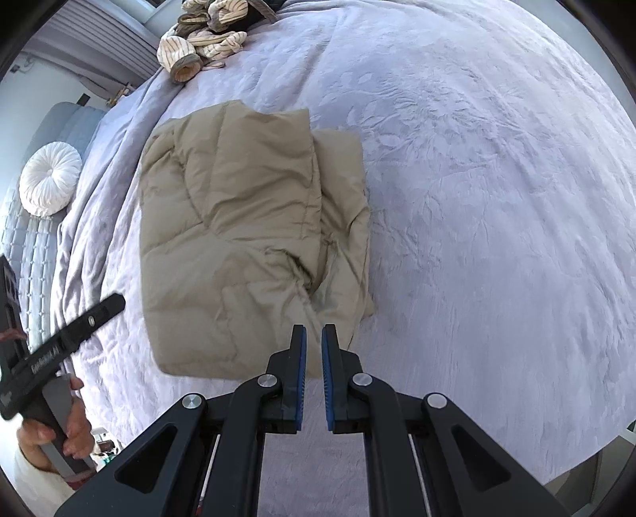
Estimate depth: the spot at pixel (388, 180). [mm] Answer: roughly 249 millimetres
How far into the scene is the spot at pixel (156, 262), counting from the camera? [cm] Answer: roughly 21.7 centimetres
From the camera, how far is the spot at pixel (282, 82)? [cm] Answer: roughly 33.6 centimetres
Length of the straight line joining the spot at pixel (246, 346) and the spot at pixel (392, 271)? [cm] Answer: roughly 15.3 centimetres
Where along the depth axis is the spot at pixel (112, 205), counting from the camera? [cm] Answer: roughly 48.4 centimetres
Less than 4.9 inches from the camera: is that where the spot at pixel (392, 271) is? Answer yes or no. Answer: no
